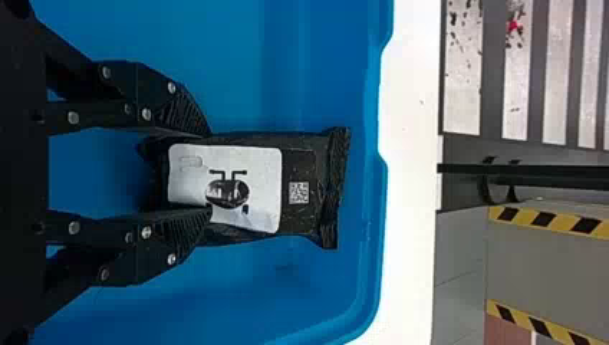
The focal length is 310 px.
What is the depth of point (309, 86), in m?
0.250
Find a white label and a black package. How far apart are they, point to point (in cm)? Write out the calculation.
White label: at (224, 176), depth ≈ 18.3 cm
Black package: at (265, 176), depth ≈ 19.0 cm
Gap across the image ≈ 2.3 cm
Depth gap = 19.0 - 18.3 = 0.7 cm
Straight-line distance = √(gap across the image² + depth gap²) = √(2.3² + 0.7²) = 2.4 cm
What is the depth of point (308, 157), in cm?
20.3
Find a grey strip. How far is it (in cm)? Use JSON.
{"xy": [542, 36], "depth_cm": 242.9}
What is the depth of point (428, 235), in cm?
38.0
